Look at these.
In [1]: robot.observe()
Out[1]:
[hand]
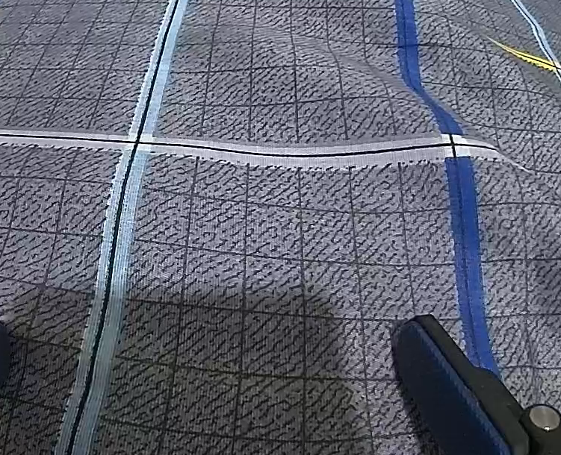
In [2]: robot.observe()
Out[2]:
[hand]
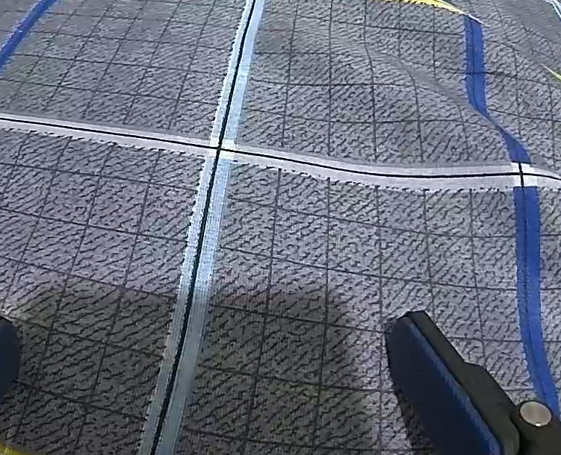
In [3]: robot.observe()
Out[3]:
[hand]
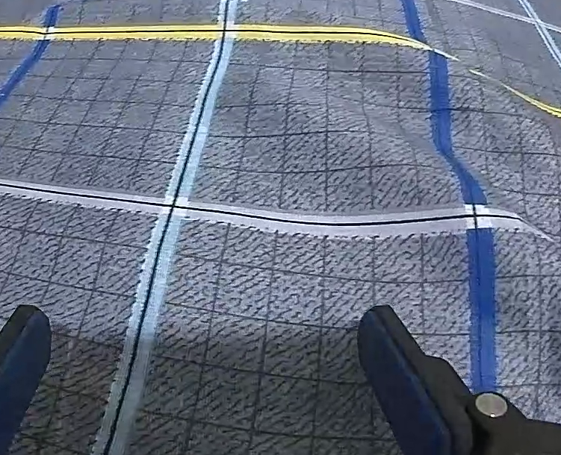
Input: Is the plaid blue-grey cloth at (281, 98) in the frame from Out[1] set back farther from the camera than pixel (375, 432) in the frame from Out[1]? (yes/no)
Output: yes
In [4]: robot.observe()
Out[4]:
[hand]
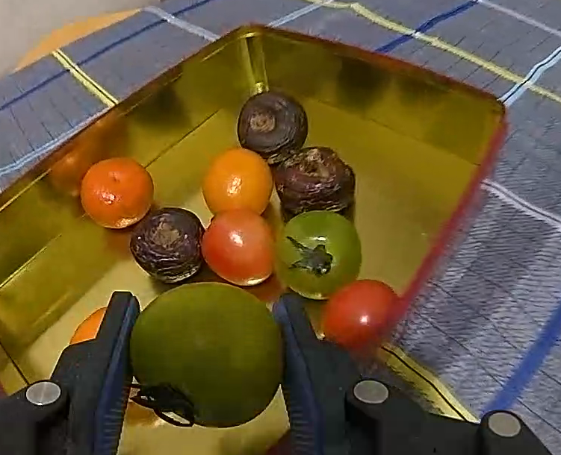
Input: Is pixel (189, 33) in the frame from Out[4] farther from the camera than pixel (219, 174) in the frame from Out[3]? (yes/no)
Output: yes
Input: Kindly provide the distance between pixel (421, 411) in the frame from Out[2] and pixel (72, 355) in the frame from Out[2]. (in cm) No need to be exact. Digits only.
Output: 9
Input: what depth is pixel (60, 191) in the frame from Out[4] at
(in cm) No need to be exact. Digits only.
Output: 22
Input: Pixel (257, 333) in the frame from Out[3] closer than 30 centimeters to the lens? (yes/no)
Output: yes
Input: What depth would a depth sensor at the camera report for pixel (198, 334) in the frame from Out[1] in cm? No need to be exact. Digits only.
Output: 11
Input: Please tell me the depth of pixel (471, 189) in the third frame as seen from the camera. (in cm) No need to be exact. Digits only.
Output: 15
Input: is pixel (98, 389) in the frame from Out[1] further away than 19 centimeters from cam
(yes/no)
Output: no
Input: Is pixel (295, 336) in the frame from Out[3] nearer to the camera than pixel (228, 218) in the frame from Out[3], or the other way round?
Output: pixel (295, 336) in the frame from Out[3]
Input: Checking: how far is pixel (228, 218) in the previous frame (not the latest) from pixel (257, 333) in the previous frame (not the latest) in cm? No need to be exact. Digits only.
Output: 4
